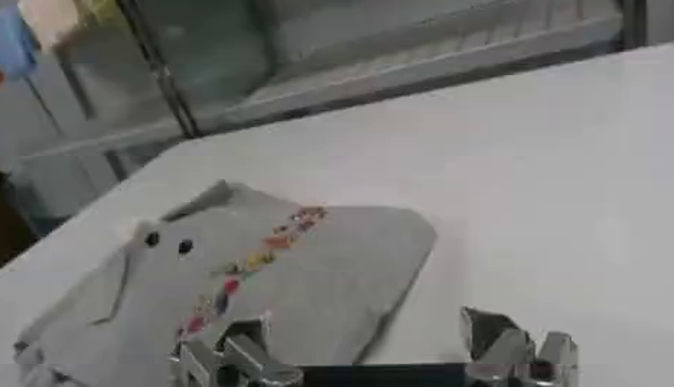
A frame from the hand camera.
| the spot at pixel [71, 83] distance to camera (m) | 1.97 |
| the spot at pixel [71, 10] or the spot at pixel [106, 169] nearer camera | spot at pixel [71, 10] |
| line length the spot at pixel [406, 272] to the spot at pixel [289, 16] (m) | 1.31 |
